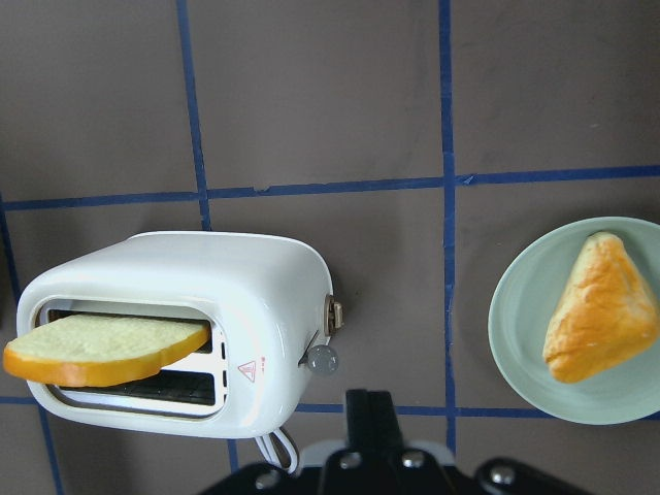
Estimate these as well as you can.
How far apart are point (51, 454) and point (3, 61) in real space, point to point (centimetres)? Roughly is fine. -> 47 cm
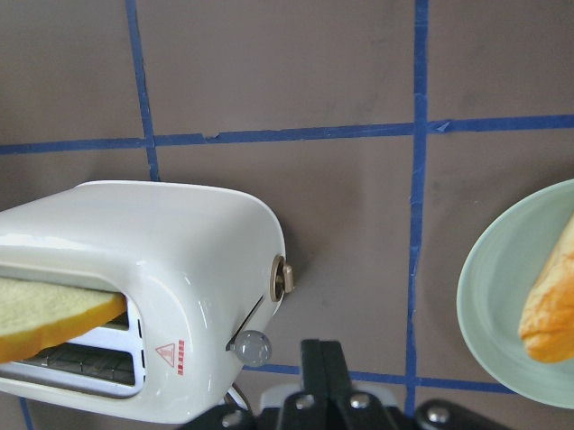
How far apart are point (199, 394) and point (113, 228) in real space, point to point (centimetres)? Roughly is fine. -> 12 cm
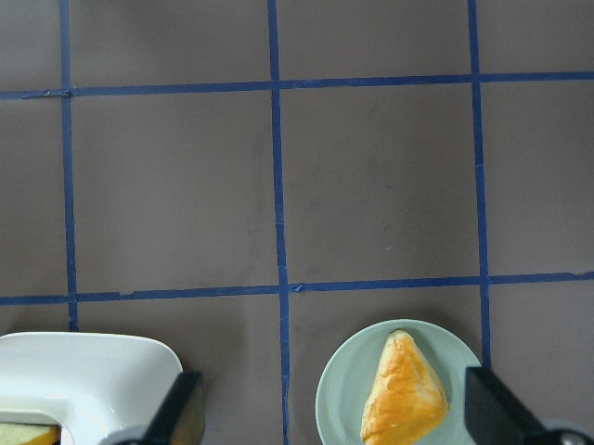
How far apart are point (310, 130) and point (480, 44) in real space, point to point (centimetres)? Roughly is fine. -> 22 cm
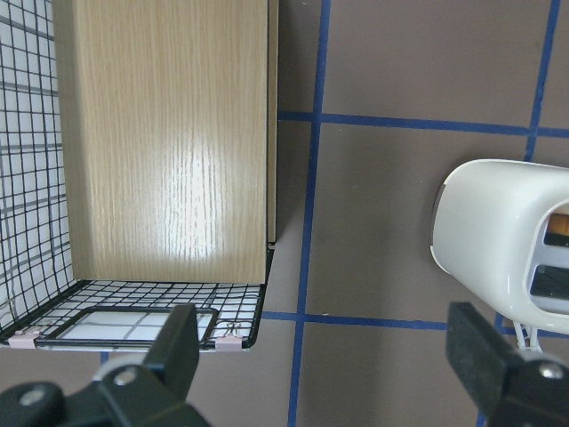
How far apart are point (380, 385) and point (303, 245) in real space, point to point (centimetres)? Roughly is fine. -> 20 cm
